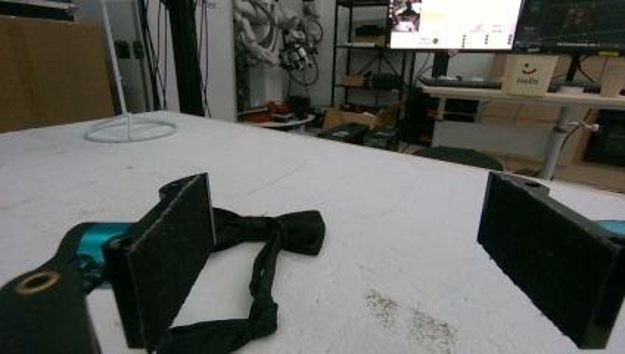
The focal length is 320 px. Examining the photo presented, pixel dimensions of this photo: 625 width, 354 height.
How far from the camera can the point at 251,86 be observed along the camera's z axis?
3018mm

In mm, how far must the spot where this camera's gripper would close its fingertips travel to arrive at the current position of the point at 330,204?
193

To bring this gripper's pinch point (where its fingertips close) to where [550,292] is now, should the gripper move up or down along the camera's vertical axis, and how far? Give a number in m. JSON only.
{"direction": "down", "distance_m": 0.019}

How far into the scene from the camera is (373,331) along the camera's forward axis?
16.7 cm

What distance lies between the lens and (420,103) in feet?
8.705

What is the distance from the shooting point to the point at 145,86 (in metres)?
2.012

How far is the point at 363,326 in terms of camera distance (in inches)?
6.66

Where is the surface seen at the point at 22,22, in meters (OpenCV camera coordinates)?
(-1.200, -0.641, 1.322)

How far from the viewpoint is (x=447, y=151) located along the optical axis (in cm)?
123.2

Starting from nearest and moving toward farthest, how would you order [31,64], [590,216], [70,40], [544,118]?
[590,216]
[31,64]
[70,40]
[544,118]

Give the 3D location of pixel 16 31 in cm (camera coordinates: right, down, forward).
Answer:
(-120.9, -59.6, 130.5)

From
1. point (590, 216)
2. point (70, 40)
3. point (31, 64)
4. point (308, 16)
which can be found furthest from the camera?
point (308, 16)

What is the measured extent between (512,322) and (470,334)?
0.093ft

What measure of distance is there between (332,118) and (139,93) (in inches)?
57.21

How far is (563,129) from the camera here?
152.3cm

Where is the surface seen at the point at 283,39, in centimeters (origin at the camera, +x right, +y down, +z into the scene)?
(-26.2, -127.7, 294.6)

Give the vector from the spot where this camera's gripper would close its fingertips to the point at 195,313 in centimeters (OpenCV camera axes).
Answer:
(-7.3, 6.6, 6.2)

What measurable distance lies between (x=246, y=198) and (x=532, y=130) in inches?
70.25

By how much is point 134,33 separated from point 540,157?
2.409m

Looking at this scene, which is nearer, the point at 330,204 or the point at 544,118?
the point at 330,204

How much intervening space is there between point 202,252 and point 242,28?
2.849m

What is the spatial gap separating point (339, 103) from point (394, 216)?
10.512ft

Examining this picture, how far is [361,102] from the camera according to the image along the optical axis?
324.6 cm

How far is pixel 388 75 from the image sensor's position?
9.632ft

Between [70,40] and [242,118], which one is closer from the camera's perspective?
[70,40]

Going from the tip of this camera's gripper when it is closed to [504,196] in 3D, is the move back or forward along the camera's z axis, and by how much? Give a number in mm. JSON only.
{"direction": "back", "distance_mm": 21}
